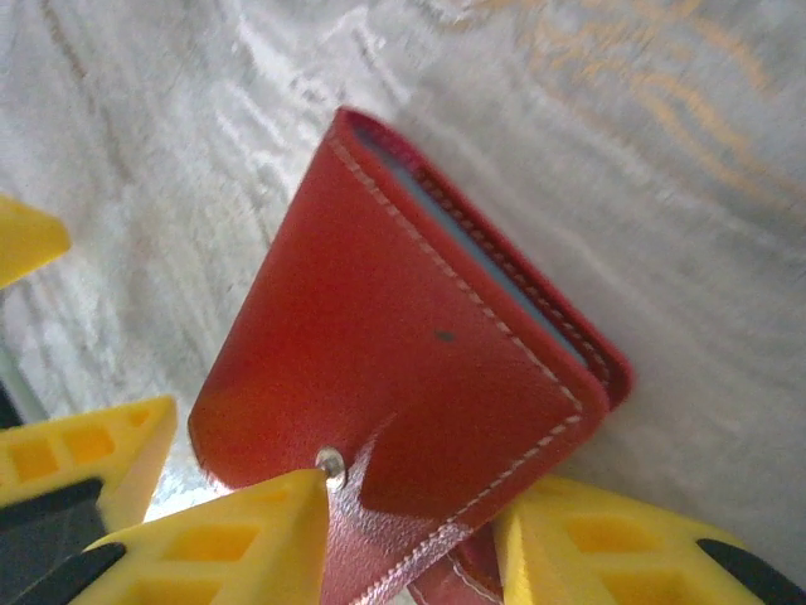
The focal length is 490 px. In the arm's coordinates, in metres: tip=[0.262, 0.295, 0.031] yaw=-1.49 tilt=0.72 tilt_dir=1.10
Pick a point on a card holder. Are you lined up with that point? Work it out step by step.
Card holder: pixel (398, 340)
Going straight down, the gripper lands at: (410, 489)
Offset right in the picture ≈ 0.001 m
Offset up in the picture ≈ 0.029 m
Picture right, in the arm's axes = (cos(yaw), sin(yaw)) = (cos(-1.49), sin(-1.49)) = (0.081, -0.997)
Picture up, in the arm's axes = (-sin(yaw), cos(yaw)) = (0.997, 0.081)
Move = offset right * picture right + offset up * picture up = 0.001 * (0.081, -0.997) + 0.029 * (0.997, 0.081) = (0.029, 0.001) m
Target = tip + move = (0.262, 0.295) + (0.029, 0.001) = (0.291, 0.296) m
Length of the move = sqrt(0.029^2 + 0.001^2) = 0.029 m
Lined up (within 0.02 m)? 0.029 >= 0.02, so no
